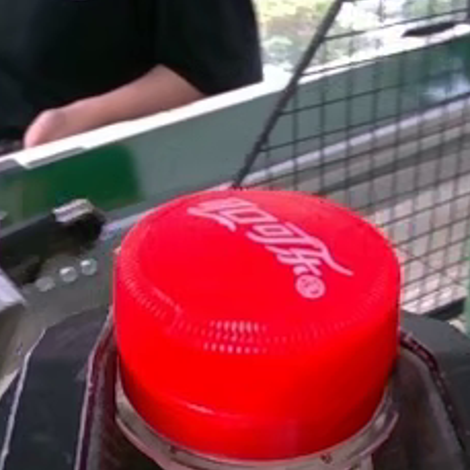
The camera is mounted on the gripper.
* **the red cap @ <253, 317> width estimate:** 2.7 centimetres
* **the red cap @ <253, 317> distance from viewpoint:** 7.3 centimetres
